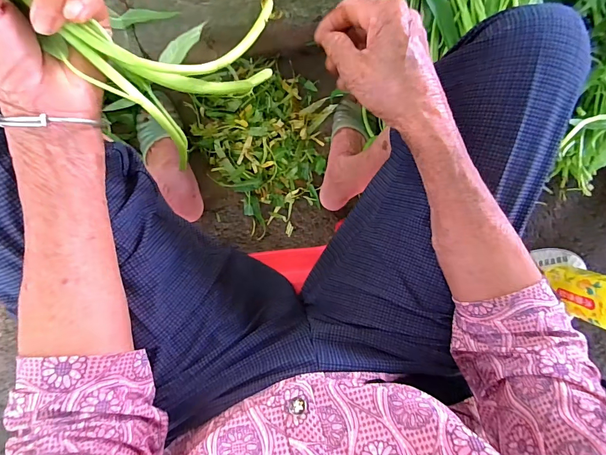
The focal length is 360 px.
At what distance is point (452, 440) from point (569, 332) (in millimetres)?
138

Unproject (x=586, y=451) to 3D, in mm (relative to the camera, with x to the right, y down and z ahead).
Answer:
(172, 136, 218)

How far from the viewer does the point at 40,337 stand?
0.790 feet

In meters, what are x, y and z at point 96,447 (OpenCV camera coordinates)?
(-0.136, 0.145, 0.237)

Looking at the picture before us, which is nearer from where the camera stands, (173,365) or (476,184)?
(476,184)

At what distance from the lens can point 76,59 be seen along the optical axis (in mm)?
226

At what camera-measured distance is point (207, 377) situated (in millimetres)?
328

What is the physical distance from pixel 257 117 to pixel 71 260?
1.631 ft

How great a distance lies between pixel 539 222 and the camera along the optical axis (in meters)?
0.804

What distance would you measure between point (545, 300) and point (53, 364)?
36.1 centimetres

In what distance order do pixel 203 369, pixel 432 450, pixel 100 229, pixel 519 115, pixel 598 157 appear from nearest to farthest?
1. pixel 432 450
2. pixel 100 229
3. pixel 519 115
4. pixel 203 369
5. pixel 598 157

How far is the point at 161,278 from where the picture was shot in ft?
1.027

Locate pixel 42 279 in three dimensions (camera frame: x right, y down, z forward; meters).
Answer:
(-0.174, 0.035, 0.240)

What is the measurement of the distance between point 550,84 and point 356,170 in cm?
31.9

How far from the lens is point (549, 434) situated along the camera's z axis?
236 millimetres

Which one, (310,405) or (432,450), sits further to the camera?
(310,405)

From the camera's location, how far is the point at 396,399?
0.247m

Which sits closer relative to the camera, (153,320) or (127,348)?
(127,348)

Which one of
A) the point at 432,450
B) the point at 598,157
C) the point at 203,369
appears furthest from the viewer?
the point at 598,157

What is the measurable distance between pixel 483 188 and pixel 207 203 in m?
0.549

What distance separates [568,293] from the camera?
0.742 m

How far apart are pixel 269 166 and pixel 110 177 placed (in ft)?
1.331

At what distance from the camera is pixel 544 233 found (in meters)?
0.808
